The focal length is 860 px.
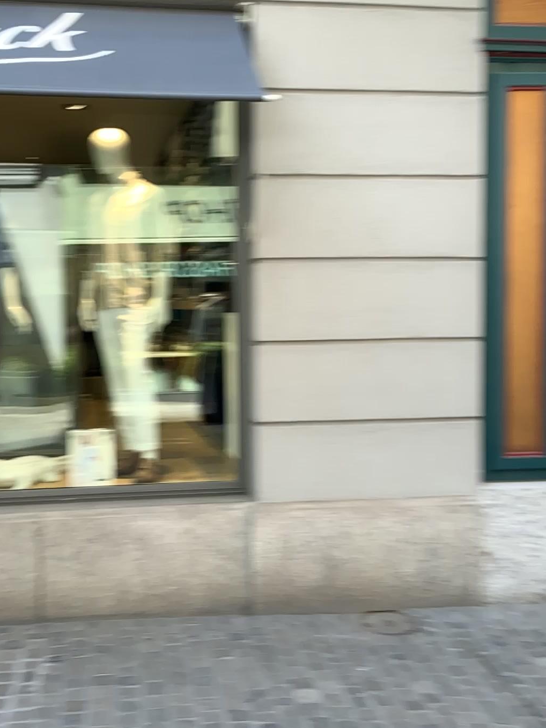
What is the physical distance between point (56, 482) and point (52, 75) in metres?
1.97

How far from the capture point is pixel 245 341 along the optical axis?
13.9 feet

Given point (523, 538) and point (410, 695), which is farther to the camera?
point (523, 538)

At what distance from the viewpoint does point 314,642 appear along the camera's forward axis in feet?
12.8

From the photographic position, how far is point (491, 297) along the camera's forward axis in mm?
4418

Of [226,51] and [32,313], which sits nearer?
[226,51]

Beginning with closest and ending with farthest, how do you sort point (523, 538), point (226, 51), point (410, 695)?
point (410, 695) < point (226, 51) < point (523, 538)

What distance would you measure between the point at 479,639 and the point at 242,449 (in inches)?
55.7

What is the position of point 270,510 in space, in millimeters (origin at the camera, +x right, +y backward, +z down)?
(-16, -4269, 724)

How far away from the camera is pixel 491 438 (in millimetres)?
4466

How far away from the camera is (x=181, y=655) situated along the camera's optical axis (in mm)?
3718

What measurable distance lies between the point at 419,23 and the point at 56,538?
305 cm

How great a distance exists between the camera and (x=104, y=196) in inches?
180

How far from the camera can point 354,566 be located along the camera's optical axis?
433cm

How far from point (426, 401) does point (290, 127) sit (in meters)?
1.51

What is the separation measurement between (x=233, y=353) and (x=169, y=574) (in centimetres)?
113

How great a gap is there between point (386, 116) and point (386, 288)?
0.85 meters

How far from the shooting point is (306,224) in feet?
13.8

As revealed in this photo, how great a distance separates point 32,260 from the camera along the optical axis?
4568 millimetres

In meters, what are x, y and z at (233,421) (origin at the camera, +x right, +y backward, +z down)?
(-0.20, -4.36, 0.29)

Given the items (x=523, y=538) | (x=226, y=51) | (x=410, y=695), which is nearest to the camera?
(x=410, y=695)

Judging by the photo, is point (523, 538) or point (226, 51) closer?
point (226, 51)

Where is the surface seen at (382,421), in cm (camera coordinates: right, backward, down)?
(55, -434, 29)
